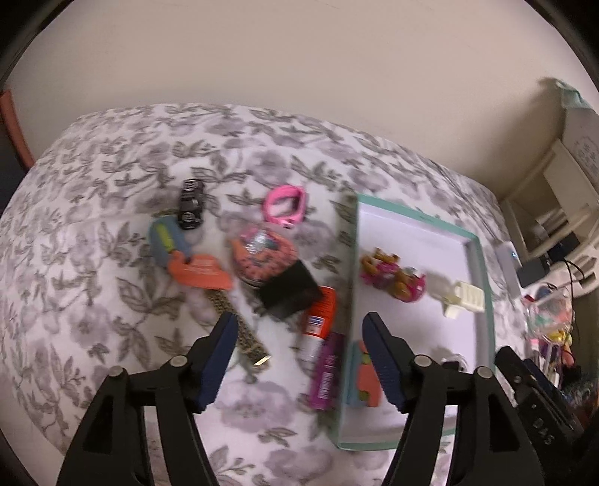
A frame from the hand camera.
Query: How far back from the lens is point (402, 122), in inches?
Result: The camera is separated from point (402, 122) by 15.6 inches.
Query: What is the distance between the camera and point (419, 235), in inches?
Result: Looking through the camera, point (419, 235) is about 12.2 inches away.
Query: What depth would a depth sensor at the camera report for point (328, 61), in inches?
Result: Relative to the camera, point (328, 61) sits at a depth of 12.5 inches.
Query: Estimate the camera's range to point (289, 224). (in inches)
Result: The estimated depth of point (289, 224) from the camera is 10.6 inches.
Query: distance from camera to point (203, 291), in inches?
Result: Measured from the camera, point (203, 291) is 9.0 inches away.
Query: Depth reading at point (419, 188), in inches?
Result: Point (419, 188) has a depth from the camera of 14.4 inches.
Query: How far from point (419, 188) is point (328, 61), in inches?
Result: The vector from point (328, 61) to point (419, 188) has a length of 11.8 inches.
